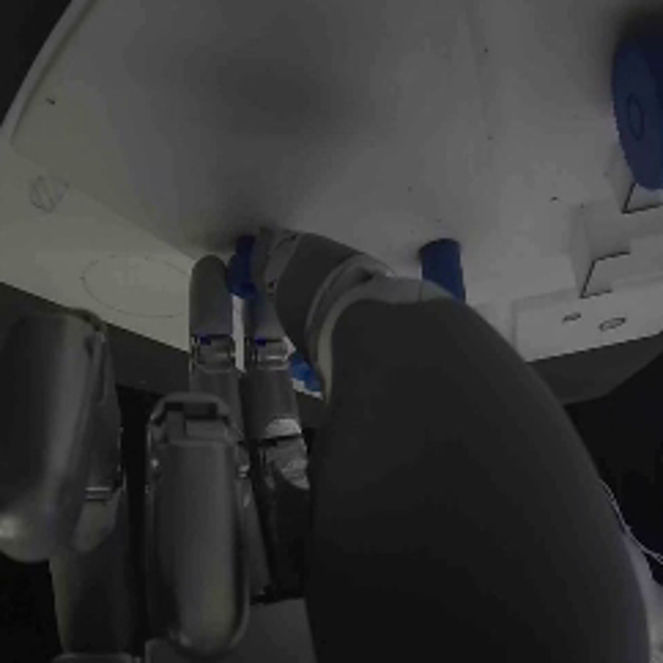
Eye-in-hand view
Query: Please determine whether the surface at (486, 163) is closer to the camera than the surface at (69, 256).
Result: Yes.
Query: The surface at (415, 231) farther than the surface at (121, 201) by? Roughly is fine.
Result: 30 millimeters.
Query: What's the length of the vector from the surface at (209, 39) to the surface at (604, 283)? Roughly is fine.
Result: 181 millimeters.
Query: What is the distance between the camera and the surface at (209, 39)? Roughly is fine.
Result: 67 millimeters.
